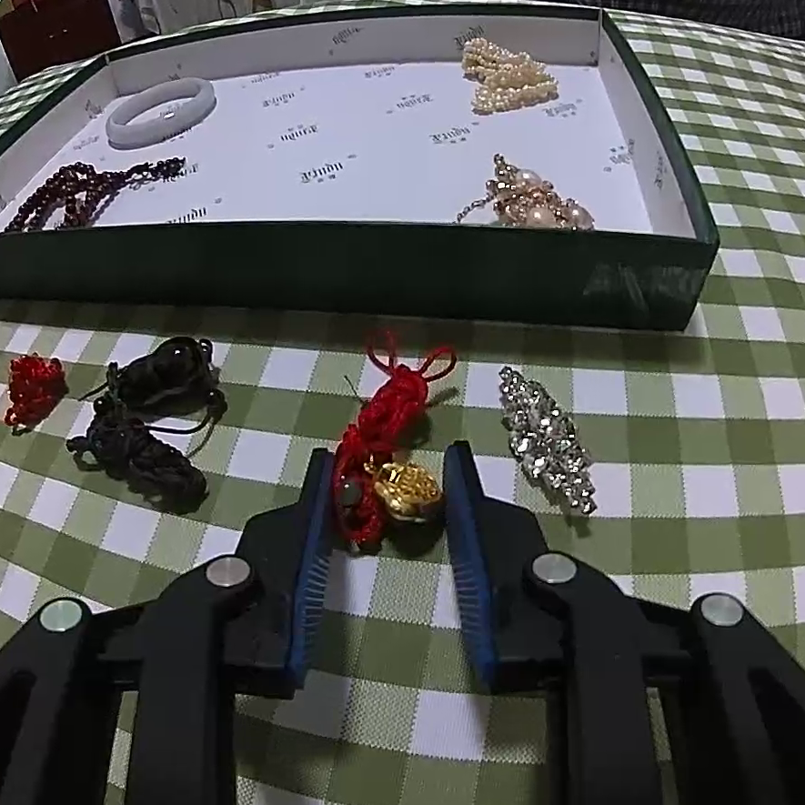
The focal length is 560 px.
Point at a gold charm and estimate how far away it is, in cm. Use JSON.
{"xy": [407, 489], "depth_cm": 12.0}
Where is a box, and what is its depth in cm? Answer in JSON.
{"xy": [342, 148], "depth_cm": 23.8}
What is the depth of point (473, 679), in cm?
9.7
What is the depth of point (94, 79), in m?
0.318
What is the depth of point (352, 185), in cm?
21.7
